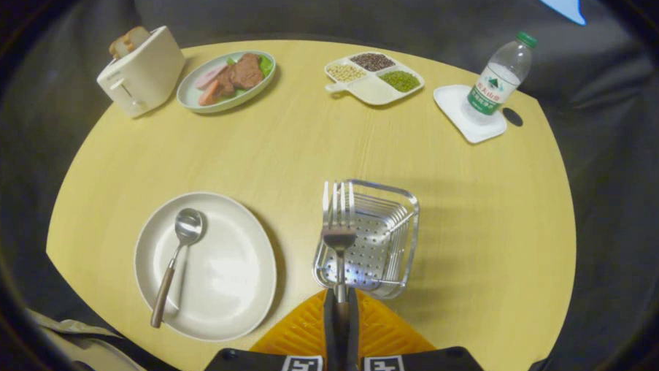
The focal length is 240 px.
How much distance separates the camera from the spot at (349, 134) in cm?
36.0
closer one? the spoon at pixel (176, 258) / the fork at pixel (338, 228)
fork
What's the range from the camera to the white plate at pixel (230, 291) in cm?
25.2
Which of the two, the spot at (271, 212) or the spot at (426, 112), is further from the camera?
spot at (426, 112)
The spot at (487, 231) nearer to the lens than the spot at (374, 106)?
yes
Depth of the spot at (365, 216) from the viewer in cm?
29.1
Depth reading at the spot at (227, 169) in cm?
33.8
